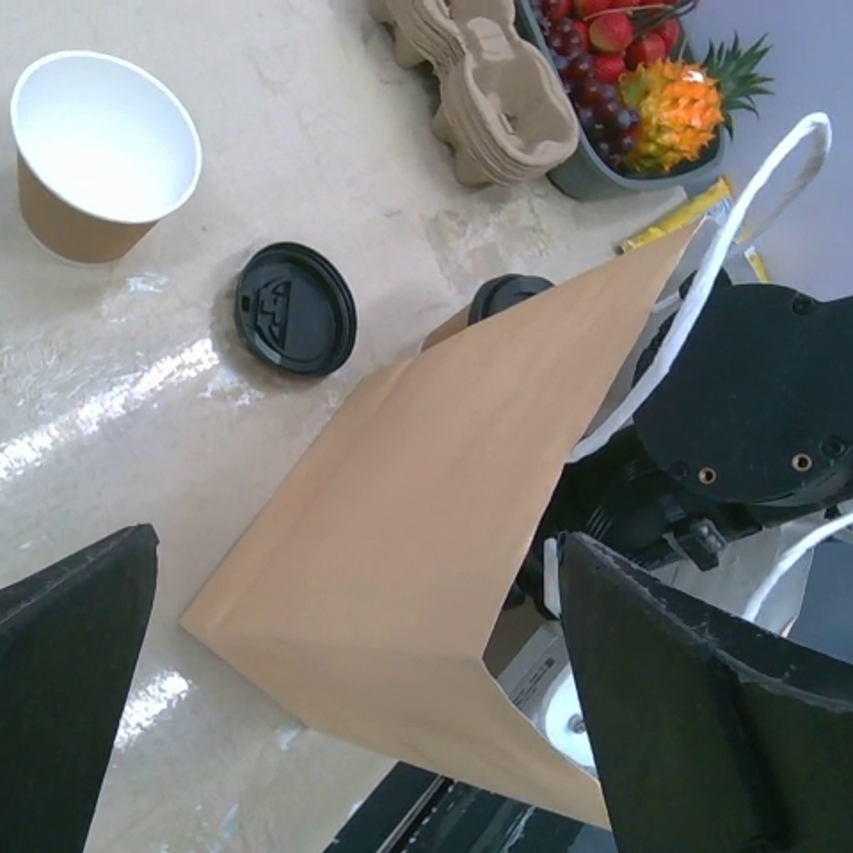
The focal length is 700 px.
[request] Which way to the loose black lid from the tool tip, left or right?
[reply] left
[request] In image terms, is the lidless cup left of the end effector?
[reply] yes
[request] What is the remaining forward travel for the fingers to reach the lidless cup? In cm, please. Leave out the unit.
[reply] 25.0
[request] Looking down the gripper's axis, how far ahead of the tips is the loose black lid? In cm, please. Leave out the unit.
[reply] 29.5
